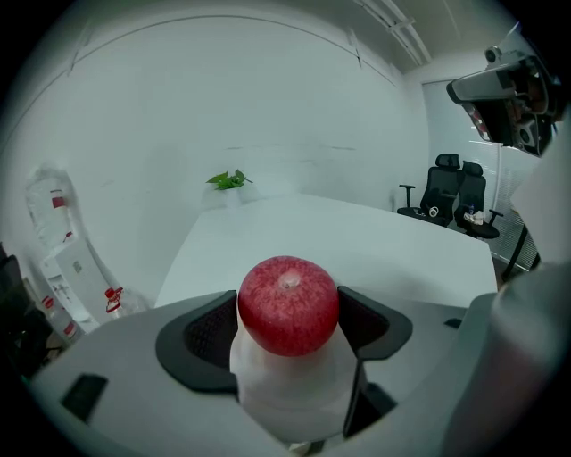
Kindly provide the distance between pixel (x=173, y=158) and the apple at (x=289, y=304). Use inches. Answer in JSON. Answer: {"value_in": 33.4}
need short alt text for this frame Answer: Robot gripper holding a round red fruit
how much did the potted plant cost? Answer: Can't tell from the photo.
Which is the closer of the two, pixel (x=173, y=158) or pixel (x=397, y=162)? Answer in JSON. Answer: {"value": "pixel (x=173, y=158)"}
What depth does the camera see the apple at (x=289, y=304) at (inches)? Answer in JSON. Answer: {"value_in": 2.5}
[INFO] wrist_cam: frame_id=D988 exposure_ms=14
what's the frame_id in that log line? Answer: D988
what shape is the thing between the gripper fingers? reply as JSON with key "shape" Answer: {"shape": "round"}
